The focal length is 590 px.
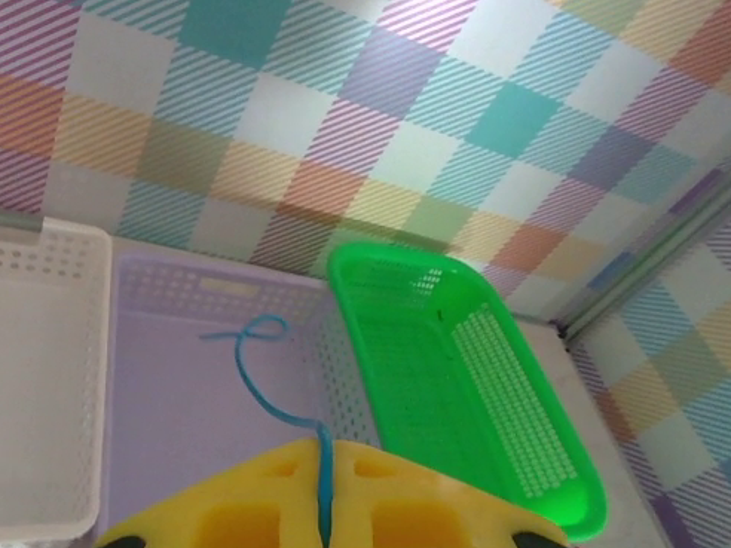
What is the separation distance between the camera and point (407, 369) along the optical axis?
2.507ft

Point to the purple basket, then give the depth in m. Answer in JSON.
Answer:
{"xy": [168, 413], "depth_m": 0.557}

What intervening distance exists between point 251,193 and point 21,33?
11.50 inches

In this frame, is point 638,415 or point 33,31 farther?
point 638,415

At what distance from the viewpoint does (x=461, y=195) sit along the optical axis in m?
0.78

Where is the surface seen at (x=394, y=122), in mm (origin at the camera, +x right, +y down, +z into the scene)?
(33, -174, 668)

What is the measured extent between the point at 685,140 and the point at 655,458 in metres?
0.47

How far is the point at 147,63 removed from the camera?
546mm

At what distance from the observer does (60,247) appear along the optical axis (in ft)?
1.81

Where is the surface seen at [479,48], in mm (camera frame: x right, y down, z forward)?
(121, -241, 621)

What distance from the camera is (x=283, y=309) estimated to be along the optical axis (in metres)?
0.68

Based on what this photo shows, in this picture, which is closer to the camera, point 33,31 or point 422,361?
point 33,31

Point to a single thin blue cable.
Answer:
(241,364)

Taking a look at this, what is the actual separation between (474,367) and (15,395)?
548mm

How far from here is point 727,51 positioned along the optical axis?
0.70 meters

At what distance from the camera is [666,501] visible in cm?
89.0

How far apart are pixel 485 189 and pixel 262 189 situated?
0.966ft

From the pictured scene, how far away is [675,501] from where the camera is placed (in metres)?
0.88

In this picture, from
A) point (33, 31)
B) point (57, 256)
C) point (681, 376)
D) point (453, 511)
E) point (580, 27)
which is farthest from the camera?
point (681, 376)
